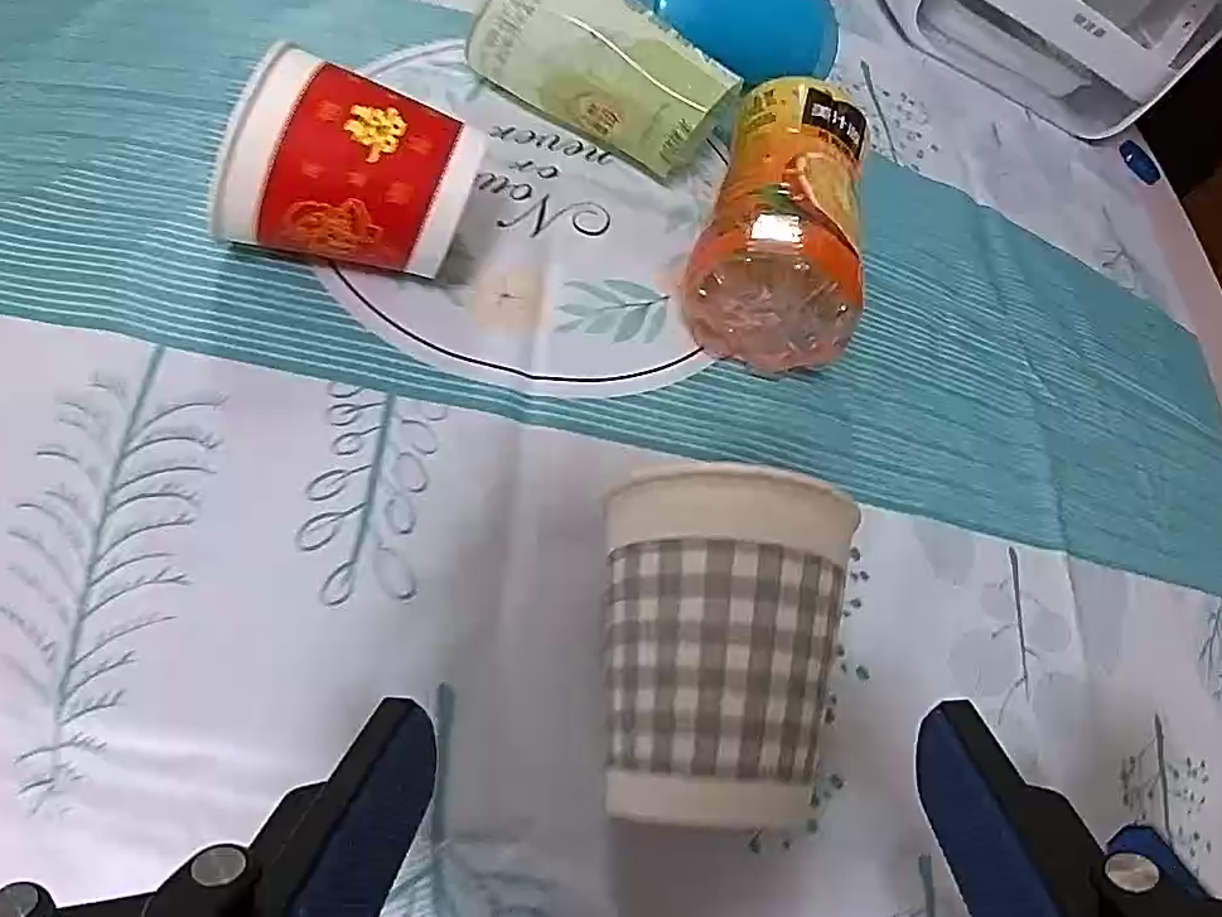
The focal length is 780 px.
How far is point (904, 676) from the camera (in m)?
0.265
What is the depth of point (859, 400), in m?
0.310
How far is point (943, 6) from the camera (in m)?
0.455
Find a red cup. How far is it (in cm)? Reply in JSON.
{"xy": [331, 164], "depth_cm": 19.5}
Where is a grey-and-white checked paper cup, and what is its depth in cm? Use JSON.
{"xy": [723, 558], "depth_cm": 18.1}
